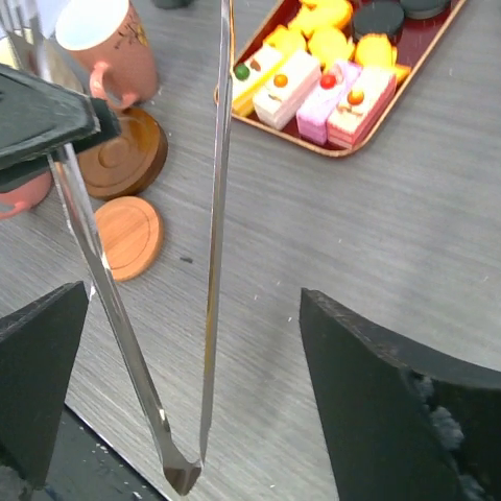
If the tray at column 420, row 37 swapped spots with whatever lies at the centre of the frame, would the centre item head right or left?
Right.
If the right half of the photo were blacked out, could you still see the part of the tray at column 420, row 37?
No.
